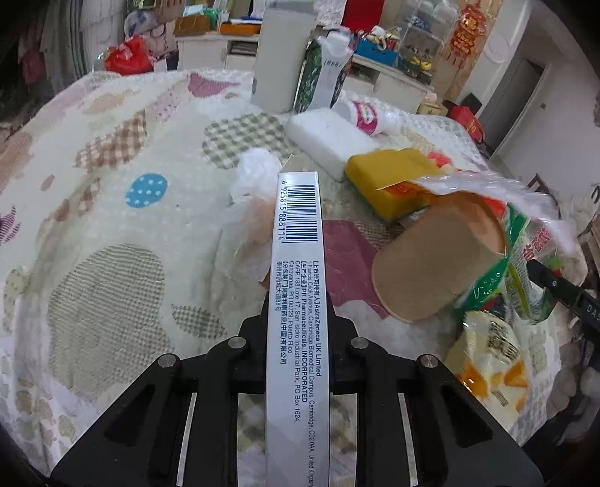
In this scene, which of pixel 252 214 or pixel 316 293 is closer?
pixel 316 293

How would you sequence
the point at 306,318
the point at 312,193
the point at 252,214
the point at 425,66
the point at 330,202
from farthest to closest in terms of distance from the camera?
the point at 425,66, the point at 330,202, the point at 252,214, the point at 312,193, the point at 306,318

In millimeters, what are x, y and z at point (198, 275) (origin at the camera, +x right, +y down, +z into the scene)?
(-63, 19, 139)

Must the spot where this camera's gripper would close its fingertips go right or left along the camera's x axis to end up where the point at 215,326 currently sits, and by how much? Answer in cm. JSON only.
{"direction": "left", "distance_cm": 4.8}

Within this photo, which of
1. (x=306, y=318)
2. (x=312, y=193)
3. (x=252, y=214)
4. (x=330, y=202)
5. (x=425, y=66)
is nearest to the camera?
(x=306, y=318)

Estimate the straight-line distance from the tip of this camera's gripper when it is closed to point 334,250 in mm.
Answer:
60

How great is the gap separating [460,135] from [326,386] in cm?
68.7

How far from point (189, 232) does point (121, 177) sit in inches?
4.18

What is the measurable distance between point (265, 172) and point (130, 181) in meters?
0.133

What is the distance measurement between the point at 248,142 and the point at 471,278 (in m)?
0.234

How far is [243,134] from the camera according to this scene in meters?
0.234

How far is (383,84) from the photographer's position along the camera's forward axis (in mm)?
1279

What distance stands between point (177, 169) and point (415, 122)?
0.478 m

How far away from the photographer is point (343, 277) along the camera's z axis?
161mm

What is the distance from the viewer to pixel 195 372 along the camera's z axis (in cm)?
6.6

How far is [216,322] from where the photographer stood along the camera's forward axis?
4.94 inches

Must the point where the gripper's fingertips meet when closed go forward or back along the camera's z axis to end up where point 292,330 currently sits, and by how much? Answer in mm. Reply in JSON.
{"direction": "back", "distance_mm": 55}

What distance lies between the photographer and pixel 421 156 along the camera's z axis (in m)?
0.198

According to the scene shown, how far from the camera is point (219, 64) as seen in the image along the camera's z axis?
121.9 centimetres

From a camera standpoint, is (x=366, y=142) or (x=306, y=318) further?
(x=366, y=142)

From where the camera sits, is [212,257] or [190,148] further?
[190,148]

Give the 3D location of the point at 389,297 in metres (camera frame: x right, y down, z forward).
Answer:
(0.065, 0.037, 0.150)

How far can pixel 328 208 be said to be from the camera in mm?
196

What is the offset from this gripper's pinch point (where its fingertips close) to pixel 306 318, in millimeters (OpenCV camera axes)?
(4, -9, -53)

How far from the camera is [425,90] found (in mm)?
1232

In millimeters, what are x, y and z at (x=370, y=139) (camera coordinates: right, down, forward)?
(76, -109, 213)

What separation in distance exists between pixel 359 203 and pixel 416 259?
0.094m
